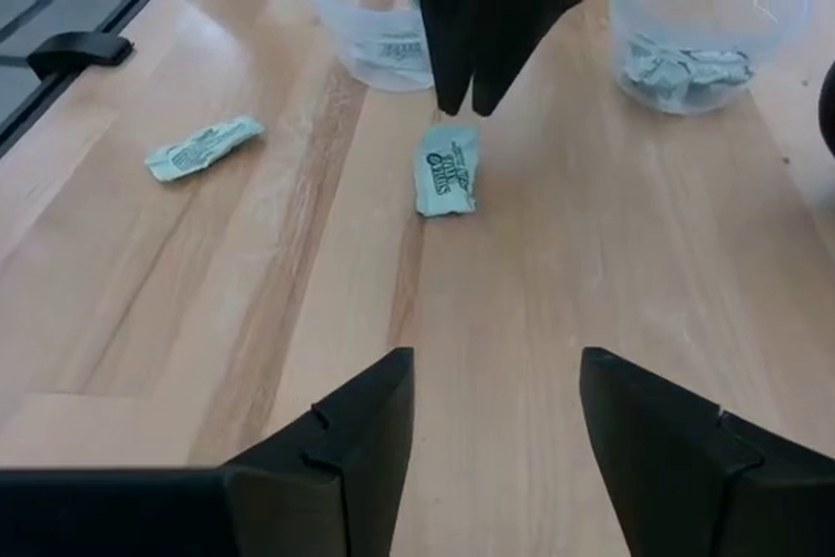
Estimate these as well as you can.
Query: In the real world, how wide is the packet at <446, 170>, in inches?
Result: My estimate is 1.2 in.
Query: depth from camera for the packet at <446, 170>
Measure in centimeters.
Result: I'd estimate 25.4 cm.
